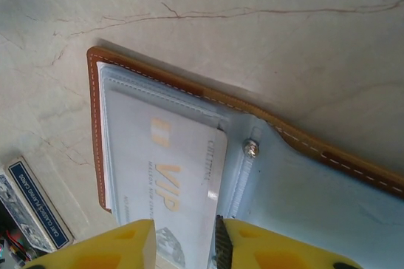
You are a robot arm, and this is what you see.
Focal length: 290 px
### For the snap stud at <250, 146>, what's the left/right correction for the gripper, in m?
Taken left-right from the claw, the snap stud at <250, 146> is located 0.021 meters right.

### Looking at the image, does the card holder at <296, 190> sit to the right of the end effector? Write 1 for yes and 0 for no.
1

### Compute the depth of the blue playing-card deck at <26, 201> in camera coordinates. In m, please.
Looking through the camera, the blue playing-card deck at <26, 201> is about 0.243 meters away.

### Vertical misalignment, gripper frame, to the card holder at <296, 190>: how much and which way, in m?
In the gripper's frame, the card holder at <296, 190> sits relative to its pointing line, up or down, at 0.013 meters up.

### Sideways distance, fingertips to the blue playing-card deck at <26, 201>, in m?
Relative to the jaws, the side-to-side position of the blue playing-card deck at <26, 201> is 0.133 meters left.

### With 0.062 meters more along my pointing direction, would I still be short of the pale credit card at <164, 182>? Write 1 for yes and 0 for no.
0

